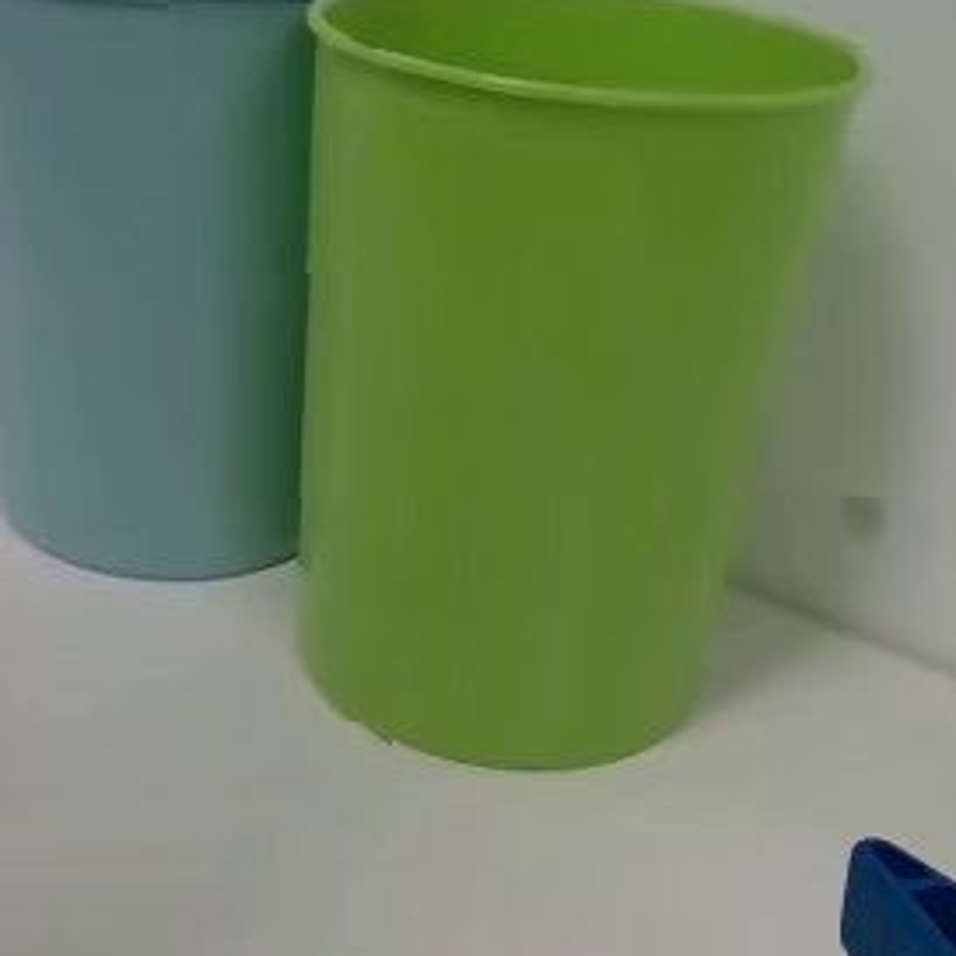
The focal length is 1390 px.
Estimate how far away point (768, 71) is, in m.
0.437
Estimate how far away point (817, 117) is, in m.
0.357
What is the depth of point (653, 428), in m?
0.392
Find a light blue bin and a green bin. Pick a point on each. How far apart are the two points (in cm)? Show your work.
Light blue bin: pixel (134, 141), depth ≈ 45.0 cm
Green bin: pixel (544, 344), depth ≈ 37.8 cm
Offset across the image ≈ 14.3 cm
Depth offset = 45.0 − 37.8 = 7.2 cm
Total distance = √(offset across the image² + depth offset²) = √(14.3² + 7.2²) = 16.0 cm
